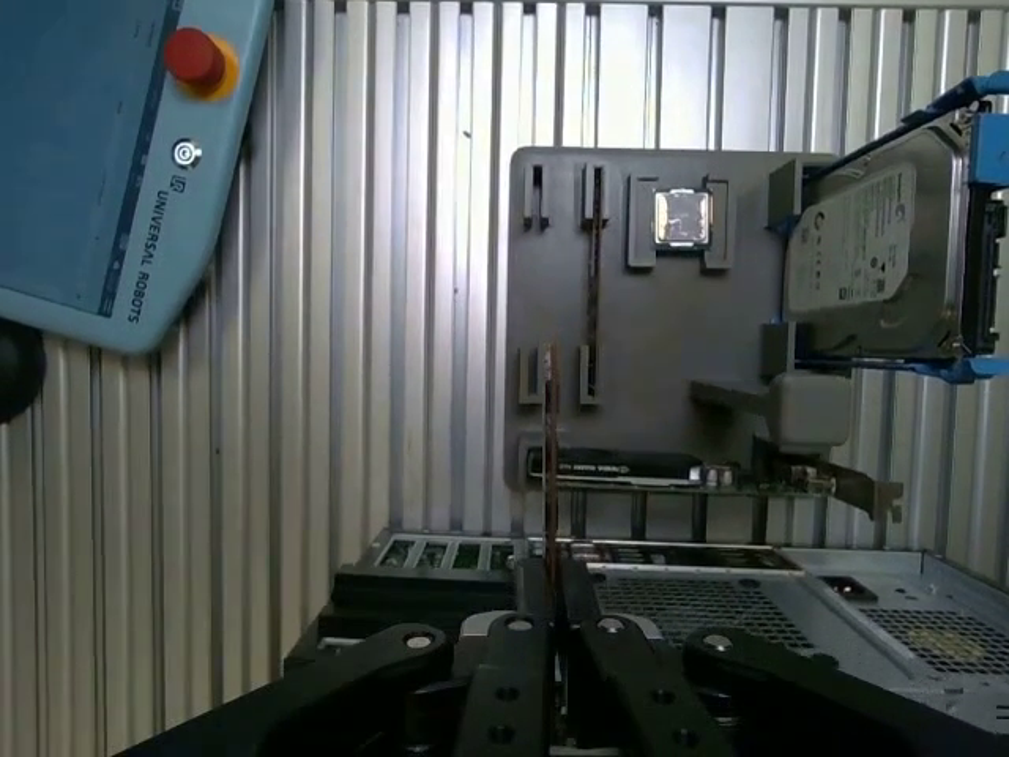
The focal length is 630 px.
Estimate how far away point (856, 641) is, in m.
0.270
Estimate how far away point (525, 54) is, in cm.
38.9
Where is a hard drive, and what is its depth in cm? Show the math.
Pixel: (866, 237)
Edges: (892, 358), (896, 140)
Span in the image = sqrt((896 - 892)^2 + (358 - 140)^2) = 218 px
Actual span ≈ 9.8 cm
Depth = focal length * actual span / span in the image = 630 * 9.8 / 218 = 28.3 cm
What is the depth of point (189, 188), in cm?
35.7
